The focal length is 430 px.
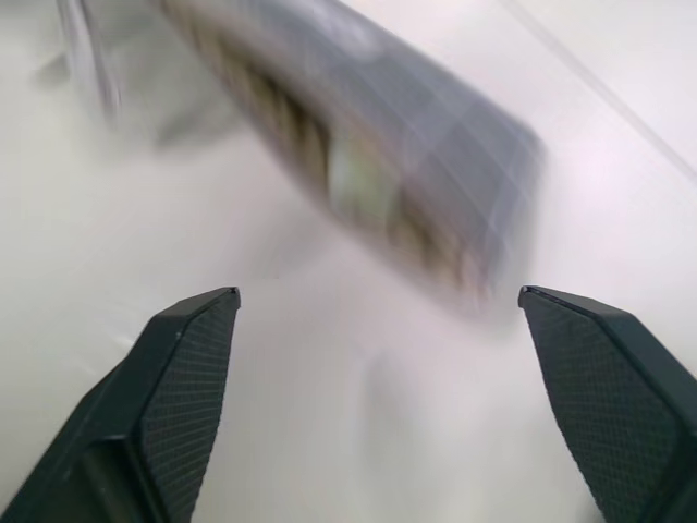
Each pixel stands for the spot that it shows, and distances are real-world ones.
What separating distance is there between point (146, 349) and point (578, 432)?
0.08 metres

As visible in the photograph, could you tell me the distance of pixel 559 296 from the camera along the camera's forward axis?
89 millimetres

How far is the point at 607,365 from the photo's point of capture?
0.231 feet

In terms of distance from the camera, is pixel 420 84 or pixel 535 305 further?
pixel 420 84

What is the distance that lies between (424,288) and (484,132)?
0.302 feet

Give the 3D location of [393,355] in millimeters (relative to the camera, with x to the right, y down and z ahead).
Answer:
(20, 37, 168)

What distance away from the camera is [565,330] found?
0.08m

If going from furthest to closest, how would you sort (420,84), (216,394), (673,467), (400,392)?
(420,84), (400,392), (216,394), (673,467)

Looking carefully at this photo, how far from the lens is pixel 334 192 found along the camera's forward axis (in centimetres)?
19.9

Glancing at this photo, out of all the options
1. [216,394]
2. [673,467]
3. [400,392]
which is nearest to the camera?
[673,467]

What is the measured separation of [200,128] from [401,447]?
0.16m

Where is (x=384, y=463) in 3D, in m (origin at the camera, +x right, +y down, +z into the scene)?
(0.015, 0.071, 0.150)

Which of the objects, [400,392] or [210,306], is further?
[400,392]

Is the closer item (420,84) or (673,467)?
(673,467)

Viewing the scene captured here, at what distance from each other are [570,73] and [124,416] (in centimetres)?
27.8

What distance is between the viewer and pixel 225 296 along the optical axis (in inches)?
3.77

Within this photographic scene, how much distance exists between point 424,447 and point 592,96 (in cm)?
21.5

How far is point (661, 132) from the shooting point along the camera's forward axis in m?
0.24

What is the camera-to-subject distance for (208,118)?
203 millimetres

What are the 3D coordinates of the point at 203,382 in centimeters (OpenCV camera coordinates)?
(-2.6, 2.2, 7.8)

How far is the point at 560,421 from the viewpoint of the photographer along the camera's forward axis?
84mm

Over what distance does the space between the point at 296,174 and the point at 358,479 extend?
0.426 ft

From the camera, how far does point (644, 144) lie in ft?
0.77
